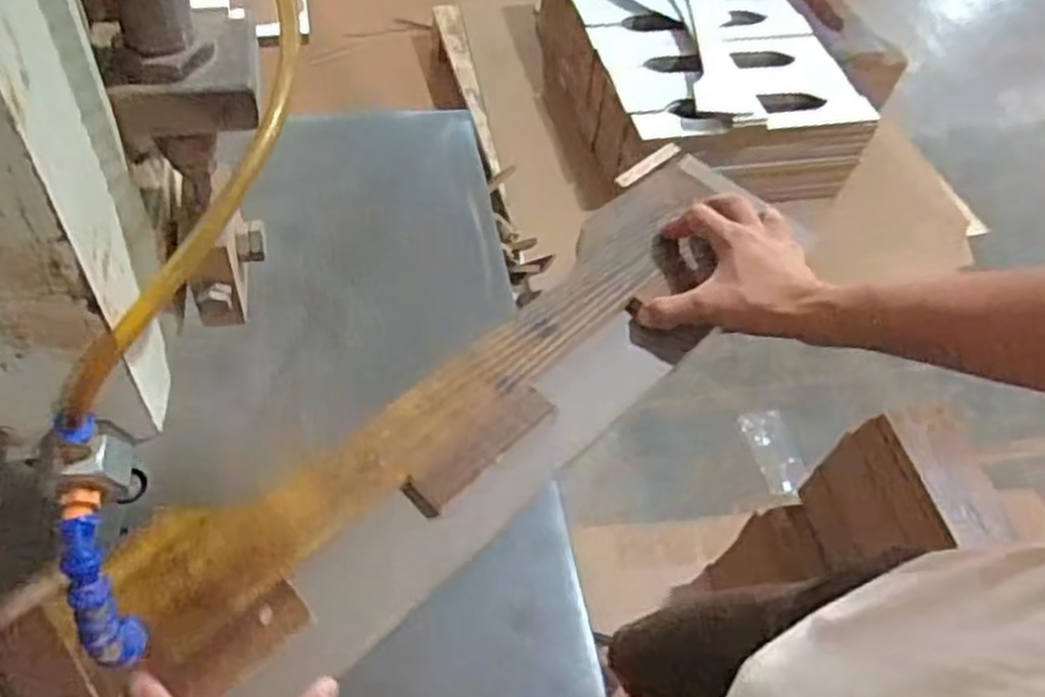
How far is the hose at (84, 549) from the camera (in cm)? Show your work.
Edge pixels: (93, 417), (101, 666)
Real span ≈ 9.7 cm
Apparent span = sqrt((101 - 93)^2 + (666 - 417)^2) = 249 px
Focal length ≈ 790 px
Depth = focal length * real span / apparent span = 790 * 9.7 / 249 = 30.8 cm
